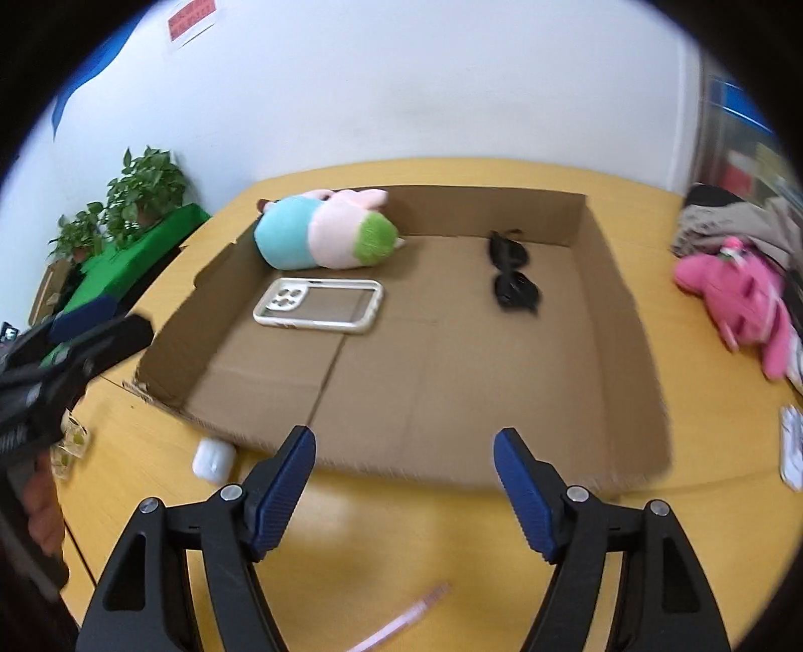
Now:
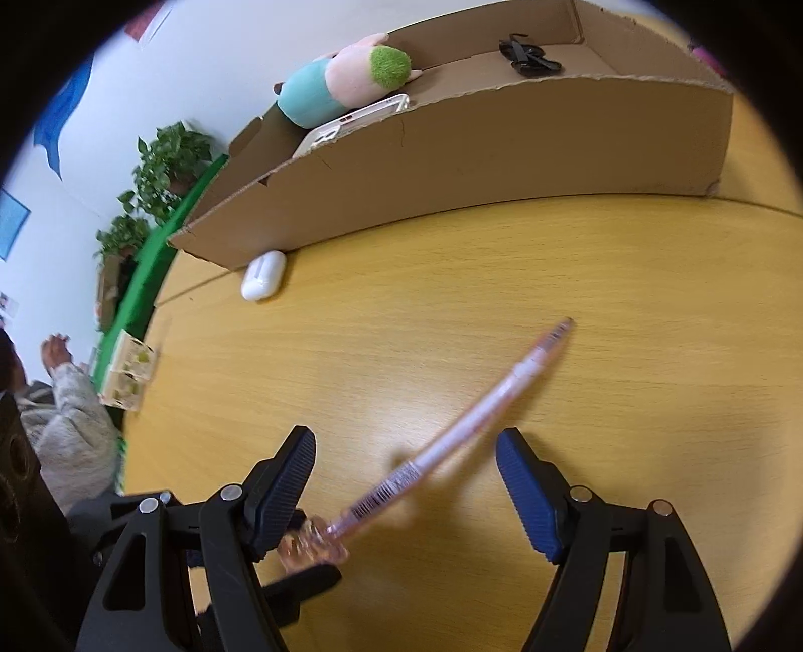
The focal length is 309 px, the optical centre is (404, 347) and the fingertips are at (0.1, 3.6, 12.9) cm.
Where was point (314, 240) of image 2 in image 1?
[264, 450]
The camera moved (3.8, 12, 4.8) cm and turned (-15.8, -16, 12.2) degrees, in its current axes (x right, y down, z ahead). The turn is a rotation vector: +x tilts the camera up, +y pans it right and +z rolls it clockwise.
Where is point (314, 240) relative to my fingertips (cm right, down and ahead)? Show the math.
Match in image 1: (264, 450)
Lens distortion: too large to triangulate
Estimated depth ≈ 22.5 cm
Right of the camera ≈ -7.0 cm
Down from the camera ≈ -8.4 cm
Offset = (right, down, depth) − fingertips = (-7.0, -8.4, 22.5) − (0.1, 3.6, 12.9) = (-7.1, -12.0, 9.6) cm
Between the fingers? no
